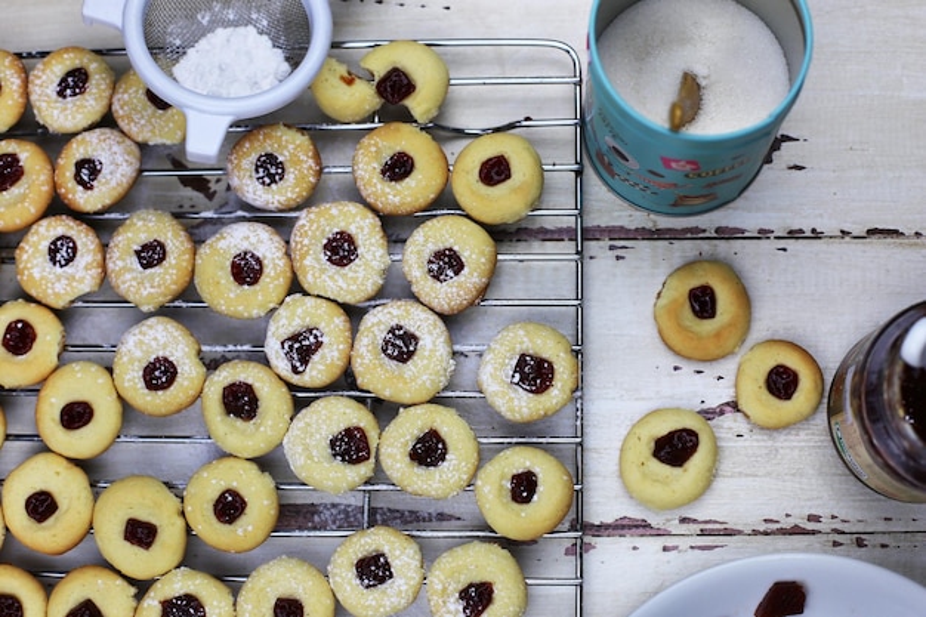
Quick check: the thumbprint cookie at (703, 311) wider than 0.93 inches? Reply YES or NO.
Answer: YES.
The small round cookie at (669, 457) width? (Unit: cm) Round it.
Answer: 4 centimetres.
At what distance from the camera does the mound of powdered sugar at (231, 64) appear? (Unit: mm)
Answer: 630 millimetres.
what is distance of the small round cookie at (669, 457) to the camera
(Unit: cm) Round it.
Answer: 63 centimetres.
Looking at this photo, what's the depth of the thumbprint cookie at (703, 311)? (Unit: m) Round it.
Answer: 0.64 metres.
